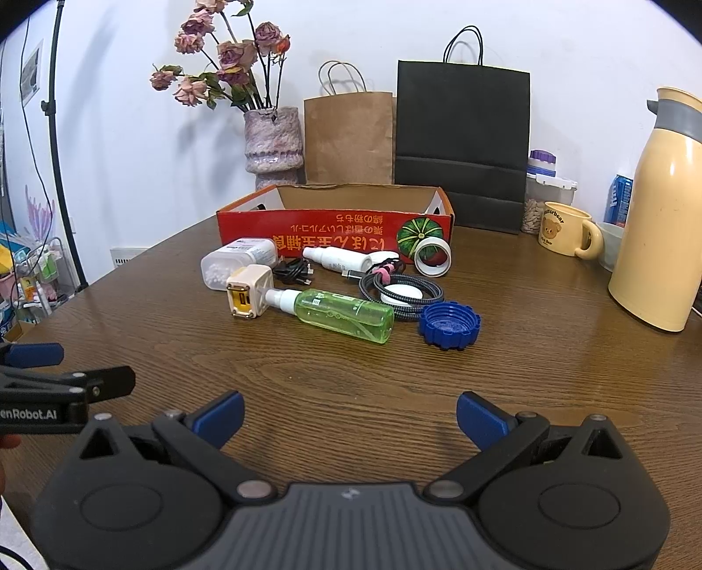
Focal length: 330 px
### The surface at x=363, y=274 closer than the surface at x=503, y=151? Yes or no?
yes

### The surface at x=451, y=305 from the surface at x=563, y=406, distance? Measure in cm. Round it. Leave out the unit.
14

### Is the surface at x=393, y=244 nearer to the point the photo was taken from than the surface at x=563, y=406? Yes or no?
no

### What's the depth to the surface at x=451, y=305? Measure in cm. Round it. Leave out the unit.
29

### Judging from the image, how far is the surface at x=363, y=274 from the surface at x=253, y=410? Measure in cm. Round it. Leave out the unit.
21

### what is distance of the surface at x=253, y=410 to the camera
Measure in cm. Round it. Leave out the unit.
21

